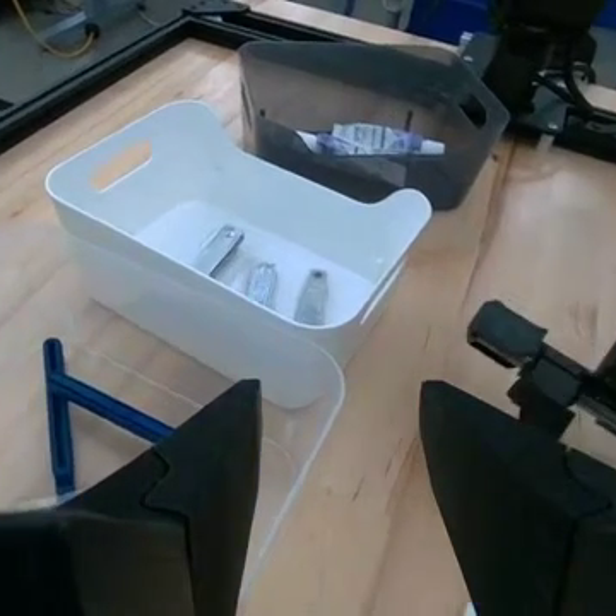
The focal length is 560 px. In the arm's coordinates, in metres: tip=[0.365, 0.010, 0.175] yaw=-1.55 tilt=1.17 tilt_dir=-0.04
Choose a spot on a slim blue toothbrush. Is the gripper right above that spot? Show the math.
Slim blue toothbrush: at (67, 426)
Where the gripper would land: below the picture
Error right in the picture ≈ -0.105 m
Error up in the picture ≈ 0.098 m
Picture right, in the arm's axes = (cos(yaw), sin(yaw)) = (cos(-1.55), sin(-1.55)) = (0.021, -1.000)
Picture up, in the arm's axes = (-sin(yaw), cos(yaw)) = (1.000, 0.021)
Move = error right × picture right + error up × picture up = -0.105 × (0.021, -1.000) + 0.098 × (1.000, 0.021) = (0.096, 0.107) m
Target = tip + move = (0.365, 0.010) + (0.096, 0.107) = (0.461, 0.117) m
Distance to move = √(0.096² + 0.107²) = 0.144 m
Lined up (within 0.02 m)? 0.144 ≥ 0.02, so no
